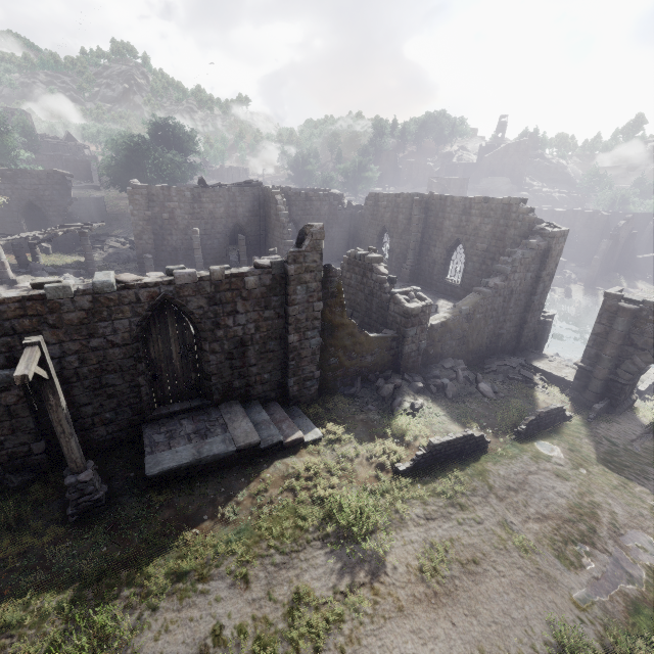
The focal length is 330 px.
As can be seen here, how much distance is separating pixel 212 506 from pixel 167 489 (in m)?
1.36

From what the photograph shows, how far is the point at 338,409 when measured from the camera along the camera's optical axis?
13117 mm

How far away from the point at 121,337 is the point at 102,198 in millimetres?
41539

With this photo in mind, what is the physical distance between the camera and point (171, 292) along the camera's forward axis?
950cm

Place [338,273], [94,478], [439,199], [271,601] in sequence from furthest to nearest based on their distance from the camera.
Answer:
1. [439,199]
2. [338,273]
3. [94,478]
4. [271,601]

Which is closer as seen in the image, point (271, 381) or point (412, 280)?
point (271, 381)

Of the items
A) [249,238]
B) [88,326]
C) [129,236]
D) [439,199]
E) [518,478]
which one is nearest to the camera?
[88,326]

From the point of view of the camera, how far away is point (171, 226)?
26.2 meters

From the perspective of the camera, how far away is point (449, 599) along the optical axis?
697 cm

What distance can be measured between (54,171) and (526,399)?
37327mm

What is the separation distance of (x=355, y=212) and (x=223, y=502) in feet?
98.5

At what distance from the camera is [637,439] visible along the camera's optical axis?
13.6 m

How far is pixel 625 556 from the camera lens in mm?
8234

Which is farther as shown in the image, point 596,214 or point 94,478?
point 596,214

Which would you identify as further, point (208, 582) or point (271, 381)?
point (271, 381)

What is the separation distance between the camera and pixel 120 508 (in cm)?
852

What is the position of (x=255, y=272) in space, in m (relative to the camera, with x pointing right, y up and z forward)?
(-2.30, 1.77, 10.57)

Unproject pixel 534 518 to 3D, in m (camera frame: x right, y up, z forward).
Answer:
(5.75, -5.30, 9.04)

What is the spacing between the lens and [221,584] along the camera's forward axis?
6879 mm

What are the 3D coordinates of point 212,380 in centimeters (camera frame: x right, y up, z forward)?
(-396, -185, 1126)

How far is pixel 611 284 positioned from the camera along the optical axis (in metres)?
41.2

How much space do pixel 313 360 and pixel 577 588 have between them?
9341 mm

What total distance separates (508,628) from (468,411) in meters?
8.24
